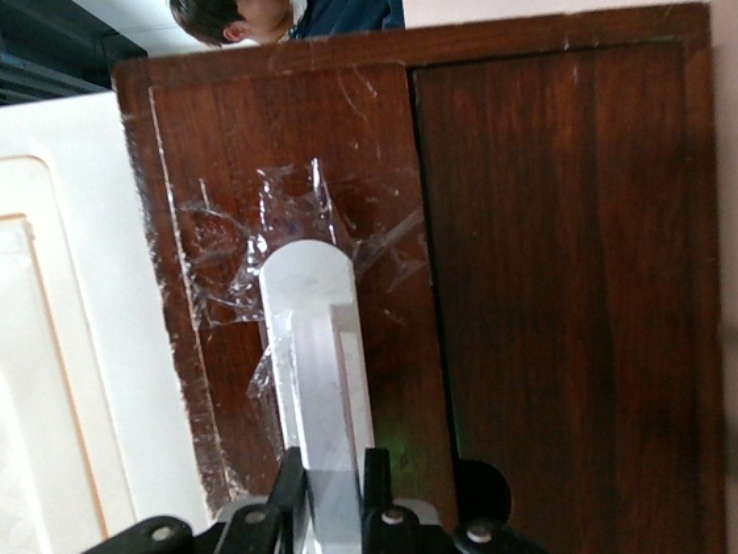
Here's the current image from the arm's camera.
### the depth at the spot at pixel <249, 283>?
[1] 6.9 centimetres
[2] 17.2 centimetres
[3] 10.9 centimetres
[2]

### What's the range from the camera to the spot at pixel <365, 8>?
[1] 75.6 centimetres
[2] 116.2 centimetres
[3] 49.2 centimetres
[2]

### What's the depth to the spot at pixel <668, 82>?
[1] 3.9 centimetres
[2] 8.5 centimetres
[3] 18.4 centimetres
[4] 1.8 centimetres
[3]

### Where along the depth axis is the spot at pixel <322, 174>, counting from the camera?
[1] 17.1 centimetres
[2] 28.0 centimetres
[1]

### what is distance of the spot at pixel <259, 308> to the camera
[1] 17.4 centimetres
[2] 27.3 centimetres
[1]

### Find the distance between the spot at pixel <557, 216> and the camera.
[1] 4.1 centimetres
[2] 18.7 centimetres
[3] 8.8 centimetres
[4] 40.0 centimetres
[2]

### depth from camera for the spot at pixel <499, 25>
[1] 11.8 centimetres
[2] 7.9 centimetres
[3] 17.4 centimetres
[3]

